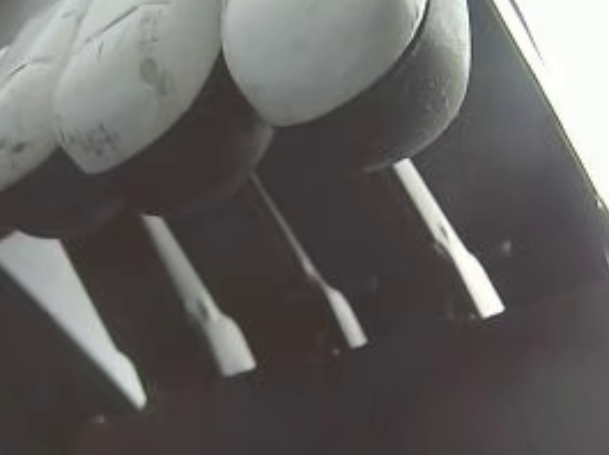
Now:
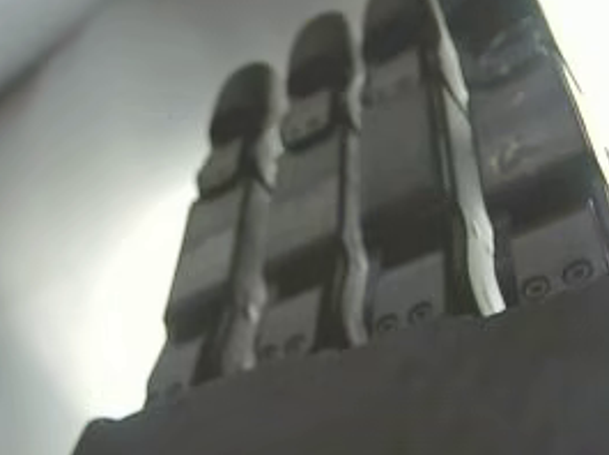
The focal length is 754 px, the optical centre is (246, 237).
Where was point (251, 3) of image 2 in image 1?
out of view
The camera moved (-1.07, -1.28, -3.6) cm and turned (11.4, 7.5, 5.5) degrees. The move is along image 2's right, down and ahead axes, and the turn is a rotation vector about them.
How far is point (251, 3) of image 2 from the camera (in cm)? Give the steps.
Match in image 1: out of view, so can't triangulate
Estimated depth: about 38.0 cm
